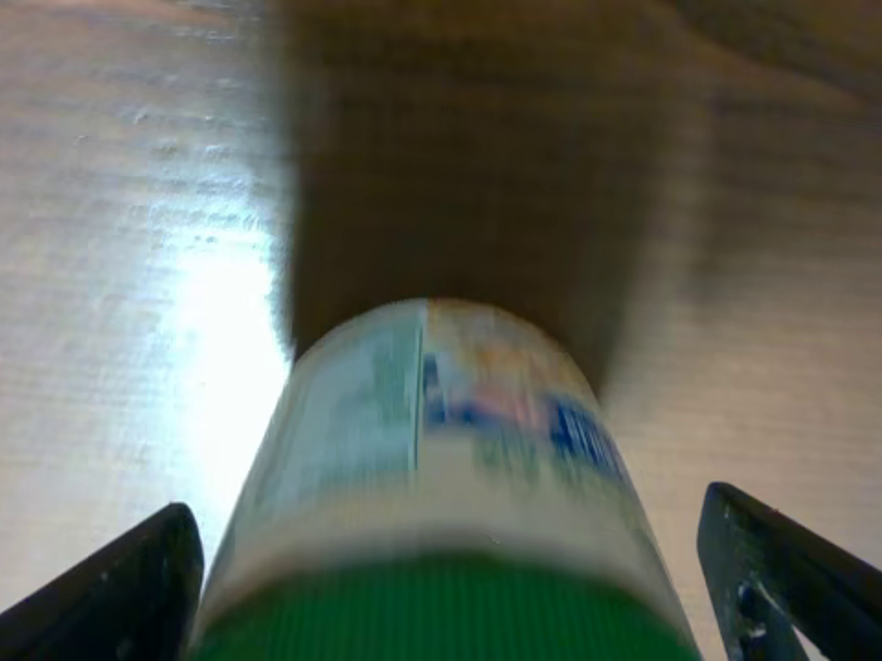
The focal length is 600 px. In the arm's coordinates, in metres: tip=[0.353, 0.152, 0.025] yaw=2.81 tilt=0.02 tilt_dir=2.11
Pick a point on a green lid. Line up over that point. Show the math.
Green lid: pixel (438, 606)
Where the gripper would land: (433, 416)
Gap right in the picture ≈ 0.001 m
Gap up in the picture ≈ 0.022 m, ignoring height (the point only appears below the landing spot because of the viewpoint)
Picture right, in the arm's axes = (cos(yaw), sin(yaw)) = (cos(2.81), sin(2.81)) = (-0.946, 0.326)
Picture up, in the arm's axes = (-sin(yaw), cos(yaw)) = (-0.326, -0.946)
Move = gap right × picture right + gap up × picture up = 0.001 × (-0.946, 0.326) + 0.022 × (-0.326, -0.946) = (-0.008, -0.020) m
New position = tip + move = (0.353, 0.152) + (-0.008, -0.020) = (0.345, 0.132) m
Distance to move = √((-0.008)² + (-0.020)²) = 0.022 m
Lined up already (within 0.02 m)? 0.022 ≥ 0.02, so no
